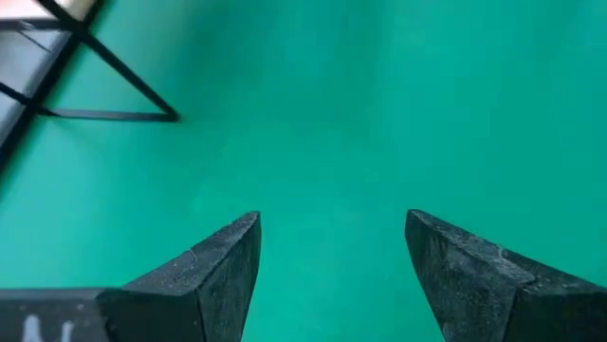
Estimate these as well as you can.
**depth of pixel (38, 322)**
~1.4 in

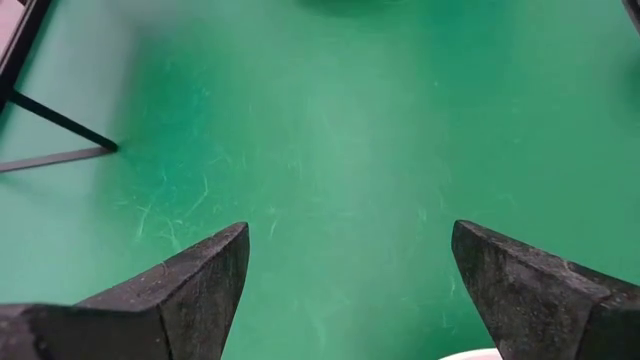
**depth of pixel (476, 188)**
~10.0 in

